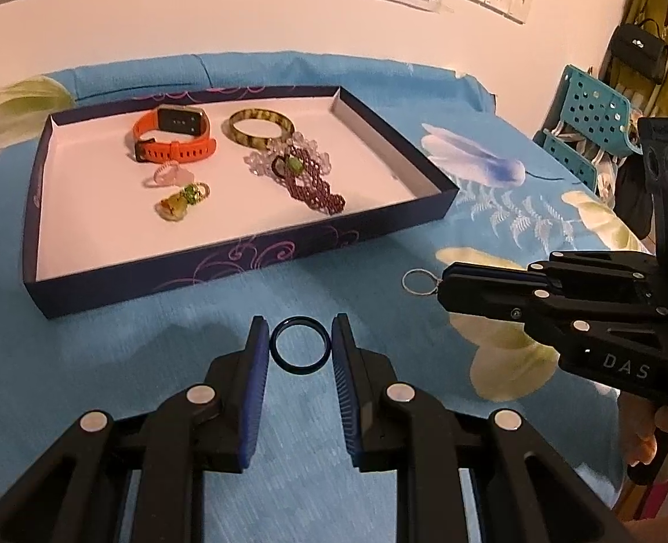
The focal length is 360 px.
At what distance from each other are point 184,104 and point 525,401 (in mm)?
351

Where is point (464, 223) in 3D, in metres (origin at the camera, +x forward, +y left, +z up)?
(0.292, -0.113, 0.039)

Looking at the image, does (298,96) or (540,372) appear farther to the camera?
(298,96)

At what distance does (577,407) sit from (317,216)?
234 millimetres

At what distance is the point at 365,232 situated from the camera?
23.7cm

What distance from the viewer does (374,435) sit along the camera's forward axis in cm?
7.5

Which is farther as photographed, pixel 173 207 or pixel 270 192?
pixel 270 192

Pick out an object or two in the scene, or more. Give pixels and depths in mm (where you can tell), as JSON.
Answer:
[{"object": "dark box tray", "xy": [202, 268], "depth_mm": 179}, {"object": "orange watch", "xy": [173, 137]}, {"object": "black ring", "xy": [299, 352]}]

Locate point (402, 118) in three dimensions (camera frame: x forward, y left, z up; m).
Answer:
(0.408, -0.089, 0.187)

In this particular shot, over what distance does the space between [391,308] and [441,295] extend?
0.05m

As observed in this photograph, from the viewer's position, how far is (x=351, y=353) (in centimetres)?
10.0

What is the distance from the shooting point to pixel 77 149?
22.5 centimetres

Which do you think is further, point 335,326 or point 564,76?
point 564,76

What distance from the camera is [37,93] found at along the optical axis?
225mm

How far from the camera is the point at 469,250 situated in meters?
0.27

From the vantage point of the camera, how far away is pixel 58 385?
12.6cm

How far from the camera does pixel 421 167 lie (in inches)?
11.52

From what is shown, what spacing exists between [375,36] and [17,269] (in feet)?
1.60
